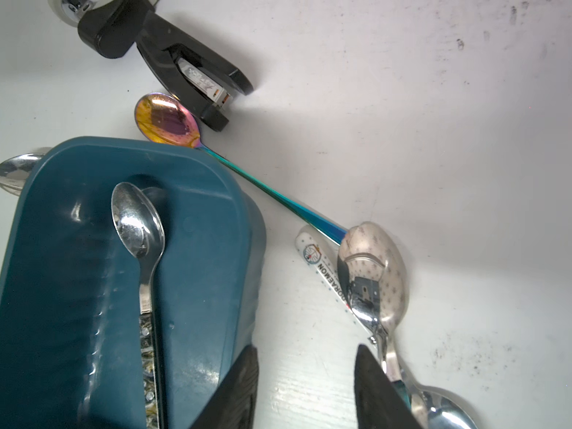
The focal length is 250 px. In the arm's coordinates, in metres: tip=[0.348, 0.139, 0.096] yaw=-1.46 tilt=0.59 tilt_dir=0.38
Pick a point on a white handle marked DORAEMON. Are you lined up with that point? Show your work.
White handle marked DORAEMON: at (322, 266)
Spot straight below the gripper: (320, 305)
Gap right in the image ≈ 0.002 m
Gap up in the image ≈ 0.027 m
Image right, in the arm's axes = (cos(yaw), sin(yaw)) = (cos(-1.46), sin(-1.46)) = (0.111, -0.994)
Image up, in the arm's axes = (-sin(yaw), cos(yaw)) = (0.994, 0.111)
Move = gap right · image right + gap up · image up = 0.002 · (0.111, -0.994) + 0.027 · (0.994, 0.111) = (0.027, 0.001) m
Goal = tip + move = (0.348, 0.139) + (0.027, 0.001) = (0.375, 0.140) m
Length of the move = √(0.027² + 0.001²) = 0.027 m
Lined up (within 0.02 m)? 0.027 ≥ 0.02, so no
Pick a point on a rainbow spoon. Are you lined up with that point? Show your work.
Rainbow spoon: at (167, 119)
Spot straight below the gripper: (320, 305)
Gap right in the image ≈ -0.124 m
Gap up in the image ≈ 0.137 m
Image right, in the arm's axes = (cos(yaw), sin(yaw)) = (cos(-1.46), sin(-1.46)) = (0.111, -0.994)
Image up, in the arm's axes = (-sin(yaw), cos(yaw)) = (0.994, 0.111)
Move = gap right · image right + gap up · image up = -0.124 · (0.111, -0.994) + 0.137 · (0.994, 0.111) = (0.122, 0.138) m
Goal = tip + move = (0.348, 0.139) + (0.122, 0.138) = (0.470, 0.277) m
Length of the move = √(0.122² + 0.138²) = 0.184 m
Lined up (within 0.02 m)? 0.184 ≥ 0.02, so no
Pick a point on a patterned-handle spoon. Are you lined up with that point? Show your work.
Patterned-handle spoon: at (141, 236)
Spot straight below the gripper: (320, 305)
Gap right in the image ≈ -0.142 m
Gap up in the image ≈ 0.047 m
Image right, in the arm's axes = (cos(yaw), sin(yaw)) = (cos(-1.46), sin(-1.46)) = (0.111, -0.994)
Image up, in the arm's axes = (-sin(yaw), cos(yaw)) = (0.994, 0.111)
Move = gap right · image right + gap up · image up = -0.142 · (0.111, -0.994) + 0.047 · (0.994, 0.111) = (0.031, 0.146) m
Goal = tip + move = (0.348, 0.139) + (0.031, 0.146) = (0.379, 0.285) m
Length of the move = √(0.031² + 0.146²) = 0.149 m
Lined up (within 0.02 m)? 0.149 ≥ 0.02, so no
